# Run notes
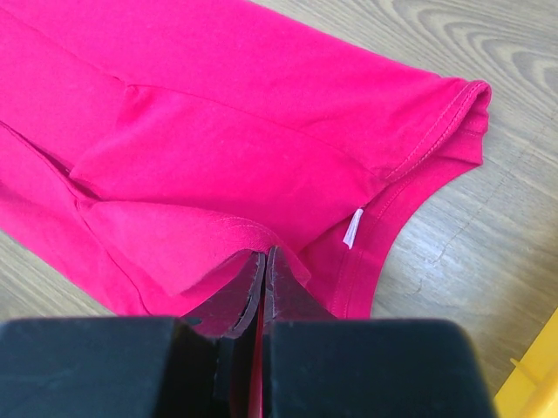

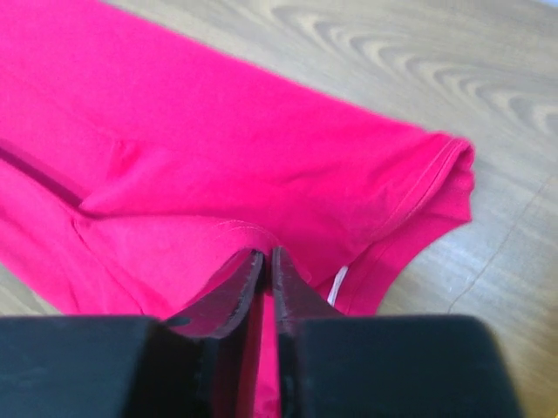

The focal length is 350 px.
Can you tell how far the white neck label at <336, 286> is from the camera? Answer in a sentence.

The distance from the camera to the white neck label at <336, 286> is 22.4 cm.

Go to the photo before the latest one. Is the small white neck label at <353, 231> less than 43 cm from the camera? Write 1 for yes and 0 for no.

1

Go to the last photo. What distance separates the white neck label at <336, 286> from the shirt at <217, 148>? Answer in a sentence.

A string stretched from the white neck label at <336, 286> to the shirt at <217, 148> would measure 13.0 cm.

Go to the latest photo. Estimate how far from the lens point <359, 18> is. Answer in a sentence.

The camera is separated from point <359, 18> by 23.4 cm.

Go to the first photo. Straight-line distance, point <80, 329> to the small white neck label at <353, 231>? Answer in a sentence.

The small white neck label at <353, 231> lies at a distance from point <80, 329> of about 20.7 cm.

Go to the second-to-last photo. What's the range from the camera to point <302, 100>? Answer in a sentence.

Point <302, 100> sits 24.2 cm from the camera.

